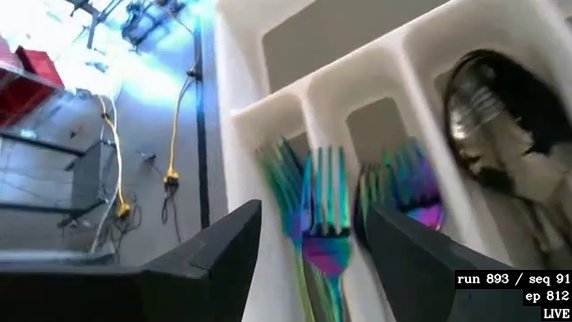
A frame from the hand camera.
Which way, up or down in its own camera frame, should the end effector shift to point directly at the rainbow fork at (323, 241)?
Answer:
Down.
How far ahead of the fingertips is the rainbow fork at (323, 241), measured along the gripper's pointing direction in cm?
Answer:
About 4.1 cm.
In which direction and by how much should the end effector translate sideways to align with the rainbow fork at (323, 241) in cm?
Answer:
1.0 cm to the right.
